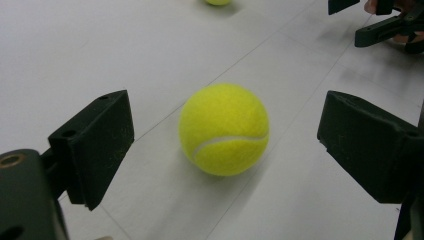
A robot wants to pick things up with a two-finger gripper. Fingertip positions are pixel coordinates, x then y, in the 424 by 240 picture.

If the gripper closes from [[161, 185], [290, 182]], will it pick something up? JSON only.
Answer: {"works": false, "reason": "misses"}

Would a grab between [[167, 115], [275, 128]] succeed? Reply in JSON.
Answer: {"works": true}

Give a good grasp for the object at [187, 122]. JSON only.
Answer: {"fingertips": [[165, 116], [279, 153]]}

